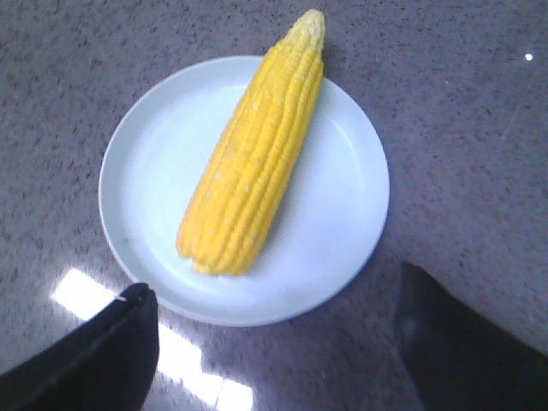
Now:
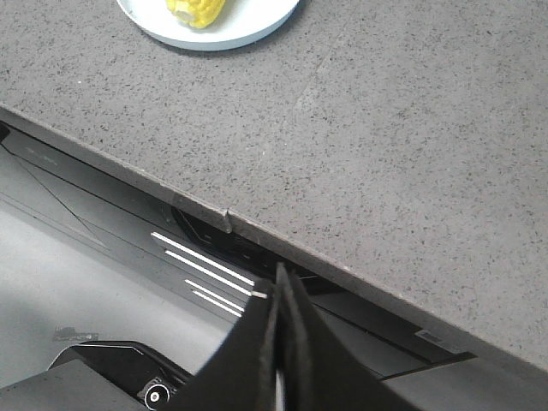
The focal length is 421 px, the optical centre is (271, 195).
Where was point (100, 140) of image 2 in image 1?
out of view
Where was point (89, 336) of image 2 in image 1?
hidden
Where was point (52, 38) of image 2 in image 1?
[14, 269]
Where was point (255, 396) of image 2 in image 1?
on the gripper
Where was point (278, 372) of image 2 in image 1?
on the gripper
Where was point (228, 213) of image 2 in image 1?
out of view
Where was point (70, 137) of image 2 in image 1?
out of view
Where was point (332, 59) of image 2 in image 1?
hidden
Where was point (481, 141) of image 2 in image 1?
out of view
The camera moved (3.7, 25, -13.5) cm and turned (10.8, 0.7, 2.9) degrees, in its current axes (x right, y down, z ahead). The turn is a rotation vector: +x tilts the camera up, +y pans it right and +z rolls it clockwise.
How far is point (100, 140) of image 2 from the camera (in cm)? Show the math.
In image 1: out of view, so can't triangulate
Depth by eye ≈ 34.3 cm
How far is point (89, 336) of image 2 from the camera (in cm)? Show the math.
In image 1: hidden, so can't triangulate
Depth by eye ≈ 114.0 cm
